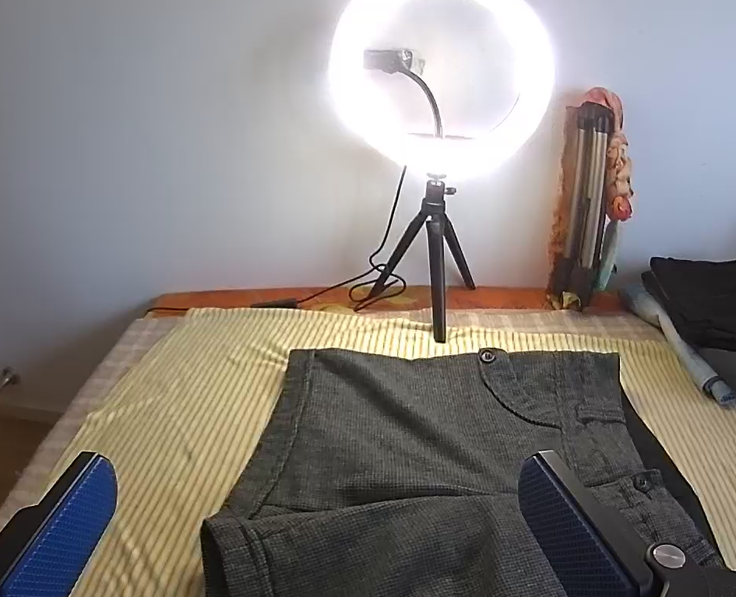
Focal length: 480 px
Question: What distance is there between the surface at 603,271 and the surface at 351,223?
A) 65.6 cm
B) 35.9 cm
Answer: B

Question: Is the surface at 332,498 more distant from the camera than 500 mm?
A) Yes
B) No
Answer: B

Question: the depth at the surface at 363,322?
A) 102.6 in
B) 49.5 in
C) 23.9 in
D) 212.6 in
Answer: C

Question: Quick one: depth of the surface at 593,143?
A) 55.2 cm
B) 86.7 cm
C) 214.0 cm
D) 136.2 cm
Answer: A

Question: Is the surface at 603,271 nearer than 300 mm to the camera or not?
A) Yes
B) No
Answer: B

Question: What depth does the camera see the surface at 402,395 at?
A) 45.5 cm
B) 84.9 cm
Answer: A

